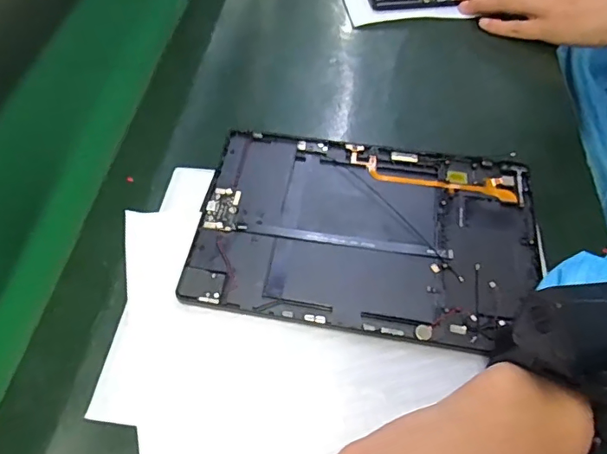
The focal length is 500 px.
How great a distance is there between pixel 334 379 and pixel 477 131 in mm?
260

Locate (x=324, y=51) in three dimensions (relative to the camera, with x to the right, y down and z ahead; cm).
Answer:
(2.1, -18.1, 50.3)

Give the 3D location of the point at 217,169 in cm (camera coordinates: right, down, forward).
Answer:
(-6.8, -4.6, 39.0)

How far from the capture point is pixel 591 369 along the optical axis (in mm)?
217

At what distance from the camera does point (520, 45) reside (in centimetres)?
51.3

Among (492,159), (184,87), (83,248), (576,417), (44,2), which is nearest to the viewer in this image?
(576,417)

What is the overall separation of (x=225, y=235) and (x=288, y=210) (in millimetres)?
51

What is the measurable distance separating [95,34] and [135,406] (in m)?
0.399

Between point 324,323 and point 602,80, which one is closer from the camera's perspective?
point 324,323

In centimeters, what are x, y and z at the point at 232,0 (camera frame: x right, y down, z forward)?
(-8.0, -25.4, 54.2)

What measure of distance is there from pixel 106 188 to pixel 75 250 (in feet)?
0.196

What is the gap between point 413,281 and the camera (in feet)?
1.112

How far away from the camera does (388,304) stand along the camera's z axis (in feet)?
1.081

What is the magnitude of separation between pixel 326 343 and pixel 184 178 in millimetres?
175

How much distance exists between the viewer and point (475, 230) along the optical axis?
36.0cm

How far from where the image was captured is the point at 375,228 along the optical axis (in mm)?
359

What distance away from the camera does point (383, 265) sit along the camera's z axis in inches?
13.52

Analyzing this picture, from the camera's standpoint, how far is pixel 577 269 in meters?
0.293

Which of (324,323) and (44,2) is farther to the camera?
(44,2)

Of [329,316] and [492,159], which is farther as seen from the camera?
[492,159]

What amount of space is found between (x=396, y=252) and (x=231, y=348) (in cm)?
12.8

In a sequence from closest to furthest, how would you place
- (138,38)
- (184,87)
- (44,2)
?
(184,87)
(138,38)
(44,2)

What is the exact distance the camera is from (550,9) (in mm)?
493
